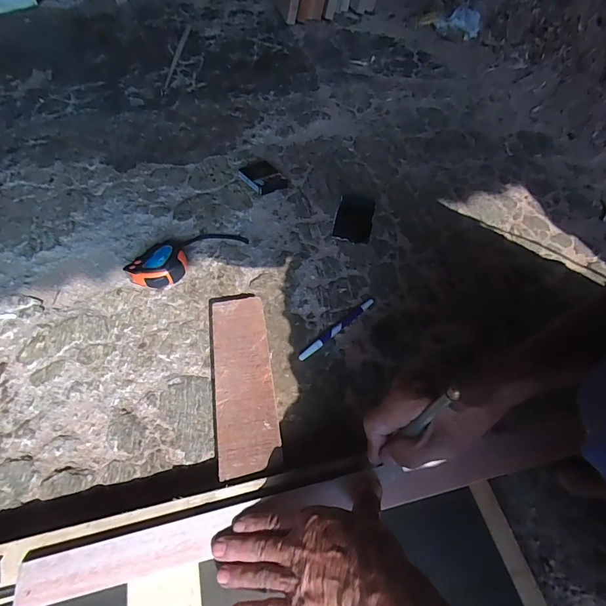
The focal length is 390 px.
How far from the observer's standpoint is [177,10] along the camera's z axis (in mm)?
1266

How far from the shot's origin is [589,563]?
15.55 inches

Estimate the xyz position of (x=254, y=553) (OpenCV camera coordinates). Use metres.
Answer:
(-0.044, 0.224, 0.345)

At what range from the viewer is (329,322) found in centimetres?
58.2

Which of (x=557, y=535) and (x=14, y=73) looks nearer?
(x=557, y=535)

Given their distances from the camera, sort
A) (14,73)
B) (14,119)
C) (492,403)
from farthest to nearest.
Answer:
(14,73) > (14,119) > (492,403)

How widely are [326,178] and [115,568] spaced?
66.3 cm

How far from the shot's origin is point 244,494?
1.314 ft

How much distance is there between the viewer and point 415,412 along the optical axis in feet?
1.100

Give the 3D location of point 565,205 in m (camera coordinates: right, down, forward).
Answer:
(0.481, -0.178, 0.706)

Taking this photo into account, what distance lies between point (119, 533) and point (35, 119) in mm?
969

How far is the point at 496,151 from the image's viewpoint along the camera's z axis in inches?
31.44

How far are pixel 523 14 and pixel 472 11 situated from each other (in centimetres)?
12.5

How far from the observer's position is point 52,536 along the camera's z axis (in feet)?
1.268

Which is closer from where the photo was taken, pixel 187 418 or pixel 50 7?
pixel 187 418

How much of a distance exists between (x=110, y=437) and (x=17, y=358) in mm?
212

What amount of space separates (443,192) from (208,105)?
589 mm

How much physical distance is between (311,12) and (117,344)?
114.0cm

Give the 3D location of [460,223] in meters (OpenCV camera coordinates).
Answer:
(0.277, -0.139, 0.680)

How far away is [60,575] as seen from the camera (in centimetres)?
35.8

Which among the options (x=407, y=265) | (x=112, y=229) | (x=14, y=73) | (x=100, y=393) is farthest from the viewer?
(x=14, y=73)

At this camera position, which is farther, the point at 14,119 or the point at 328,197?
the point at 14,119

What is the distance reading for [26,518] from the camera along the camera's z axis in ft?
1.374
